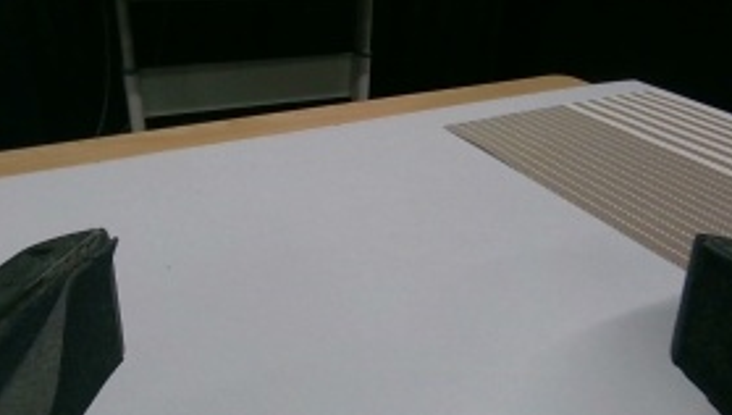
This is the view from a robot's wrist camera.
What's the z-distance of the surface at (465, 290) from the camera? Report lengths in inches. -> approx. 12.2 in
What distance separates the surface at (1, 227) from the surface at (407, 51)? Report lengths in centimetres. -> approx. 188.2 cm
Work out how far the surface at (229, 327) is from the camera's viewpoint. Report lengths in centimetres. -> approx. 27.0 cm
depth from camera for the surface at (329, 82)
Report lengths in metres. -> approx. 1.873 m
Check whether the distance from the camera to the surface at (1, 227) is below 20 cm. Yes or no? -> no
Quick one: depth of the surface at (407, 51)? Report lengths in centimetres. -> approx. 208.7 cm
